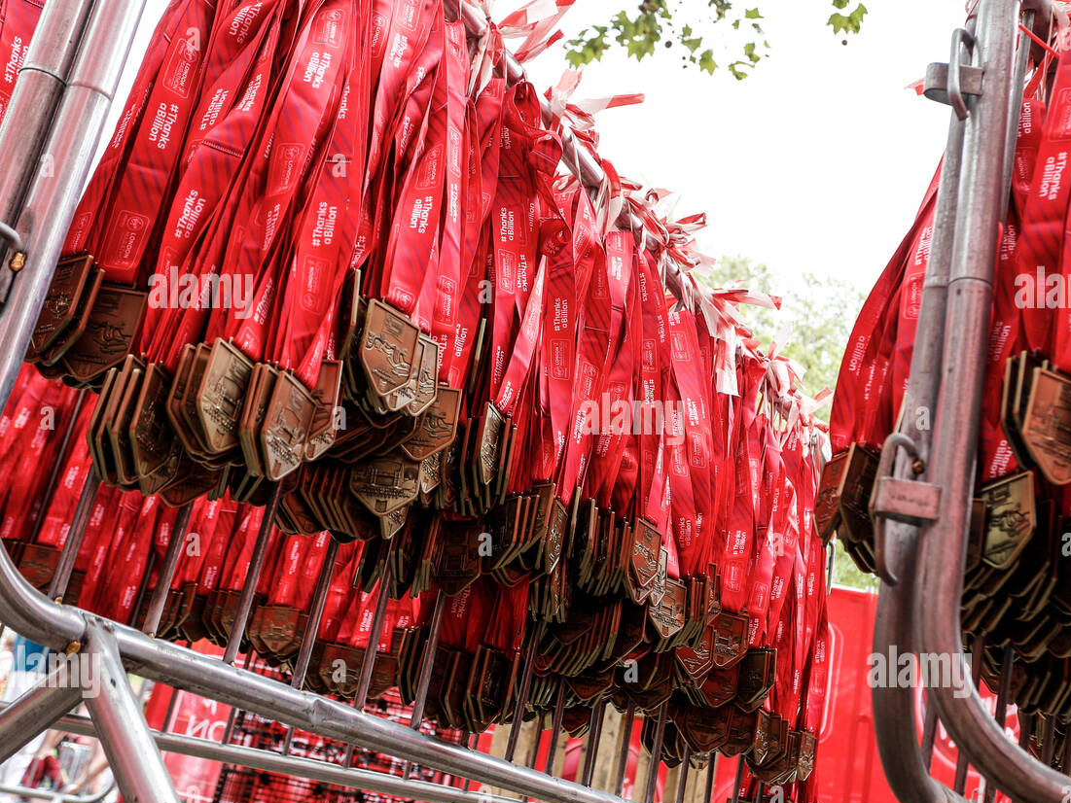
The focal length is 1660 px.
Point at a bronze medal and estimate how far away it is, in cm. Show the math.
Position in the image: (153, 434)
Opposite edges: (152, 365), (155, 493)
Span in pixels = sqrt((155 - 152)^2 + (493 - 365)^2) = 128 px
Actual span ≈ 9.0 cm
Depth = focal length * actual span / span in pixels = 1660 * 9.0 / 128 = 116.7 cm
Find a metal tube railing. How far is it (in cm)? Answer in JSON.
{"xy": [375, 782], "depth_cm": 164.0}
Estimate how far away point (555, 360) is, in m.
1.518
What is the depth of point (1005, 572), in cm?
106.8
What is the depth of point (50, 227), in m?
1.010
